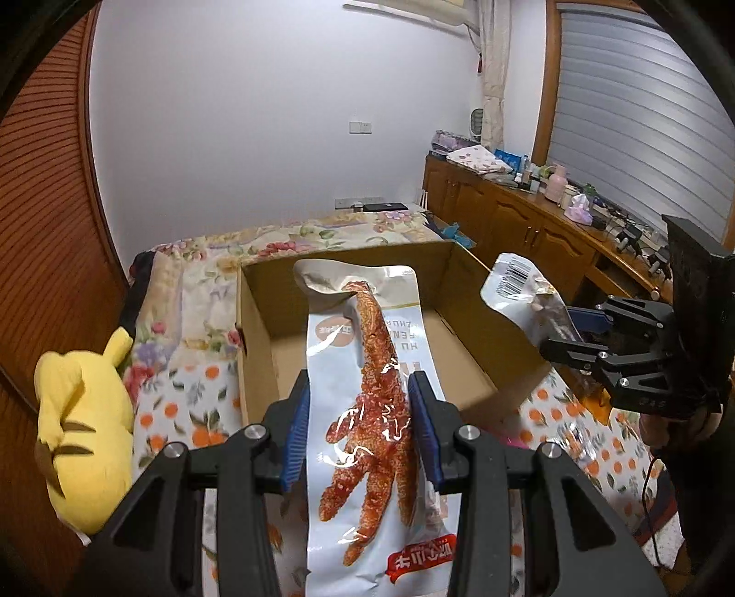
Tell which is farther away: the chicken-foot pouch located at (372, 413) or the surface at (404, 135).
The surface at (404, 135).
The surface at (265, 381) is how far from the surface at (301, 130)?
About 186cm.
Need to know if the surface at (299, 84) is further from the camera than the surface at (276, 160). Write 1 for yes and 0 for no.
0
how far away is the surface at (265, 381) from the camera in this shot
About 26cm.
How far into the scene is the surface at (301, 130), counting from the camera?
About 160cm.
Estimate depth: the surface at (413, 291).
About 15cm.
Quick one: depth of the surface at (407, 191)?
About 222cm.
